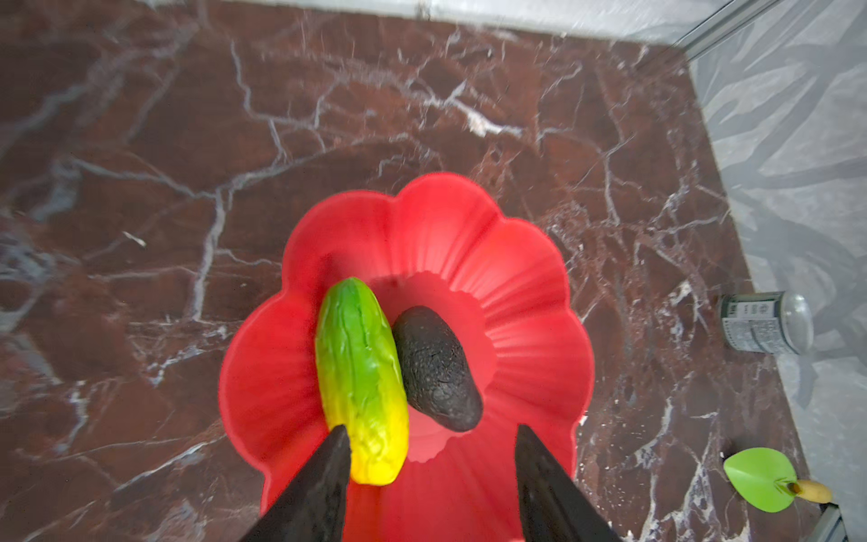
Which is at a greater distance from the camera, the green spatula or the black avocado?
The green spatula.

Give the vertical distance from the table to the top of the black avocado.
5.0 centimeters.

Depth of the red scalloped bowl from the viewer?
24.5 centimeters.

